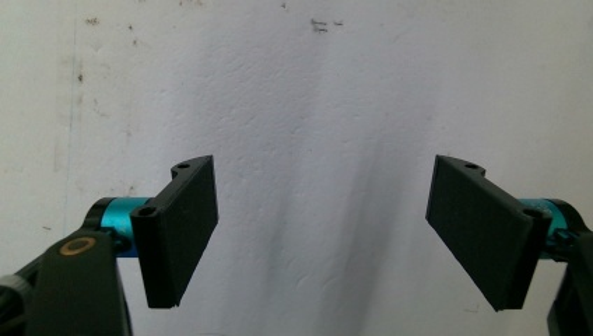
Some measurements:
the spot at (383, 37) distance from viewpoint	15 centimeters
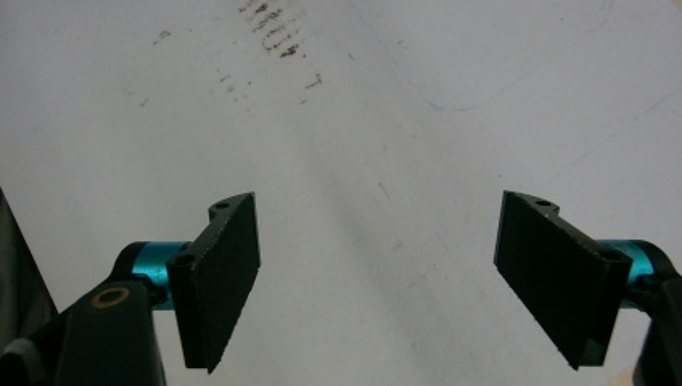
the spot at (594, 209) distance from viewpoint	24 centimeters
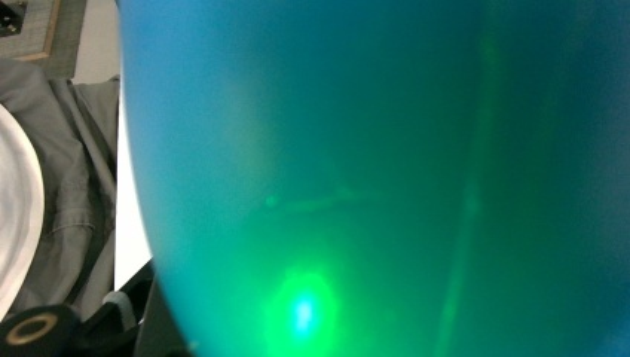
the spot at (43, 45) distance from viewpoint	118 centimeters
